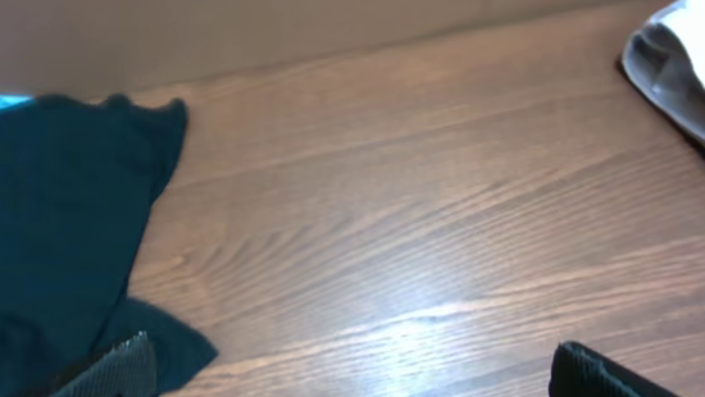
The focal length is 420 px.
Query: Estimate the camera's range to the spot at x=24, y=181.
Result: Approximately 46.1 cm.
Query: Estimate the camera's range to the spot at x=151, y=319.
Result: Approximately 39.7 cm.
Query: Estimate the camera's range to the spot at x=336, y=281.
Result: Approximately 42.8 cm.
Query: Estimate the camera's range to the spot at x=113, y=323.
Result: Approximately 39.7 cm.
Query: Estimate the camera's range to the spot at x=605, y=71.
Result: Approximately 57.4 cm.
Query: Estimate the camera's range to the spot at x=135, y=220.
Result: Approximately 45.3 cm.
